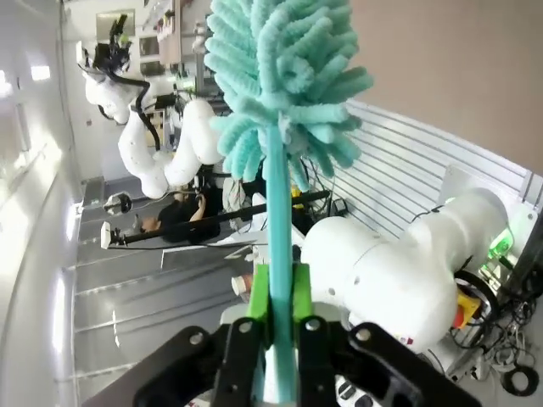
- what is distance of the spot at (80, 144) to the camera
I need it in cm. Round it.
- 545cm
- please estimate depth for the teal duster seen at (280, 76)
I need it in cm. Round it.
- 11cm
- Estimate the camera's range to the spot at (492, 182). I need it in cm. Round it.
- 50cm
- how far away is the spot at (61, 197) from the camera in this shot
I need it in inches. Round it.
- 159in
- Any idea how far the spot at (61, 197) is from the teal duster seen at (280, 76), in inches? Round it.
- 203in
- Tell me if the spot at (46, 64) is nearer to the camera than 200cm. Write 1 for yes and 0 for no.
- 0
